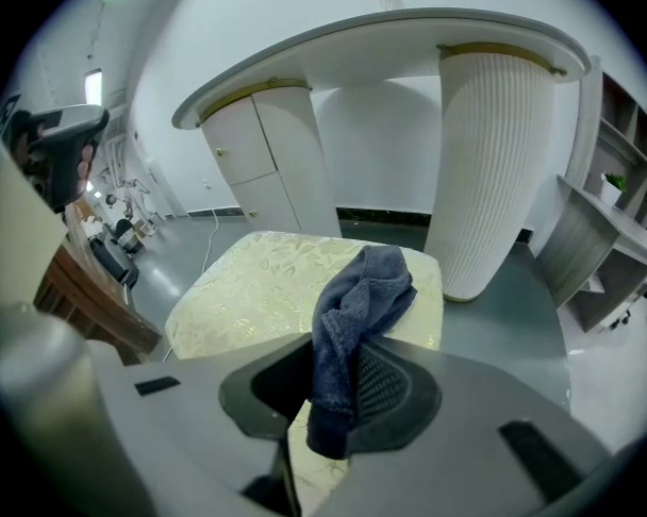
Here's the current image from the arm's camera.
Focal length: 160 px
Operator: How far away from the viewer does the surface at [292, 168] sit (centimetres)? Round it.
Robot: Around 46 cm
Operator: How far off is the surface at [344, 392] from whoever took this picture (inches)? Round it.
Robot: Around 3 in
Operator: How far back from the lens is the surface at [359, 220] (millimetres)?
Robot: Around 1009 mm
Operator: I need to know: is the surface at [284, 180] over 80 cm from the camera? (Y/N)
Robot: N
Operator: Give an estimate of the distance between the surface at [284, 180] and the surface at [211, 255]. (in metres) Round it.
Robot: Around 1.06 m
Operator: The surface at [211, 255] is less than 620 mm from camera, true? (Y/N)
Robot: N
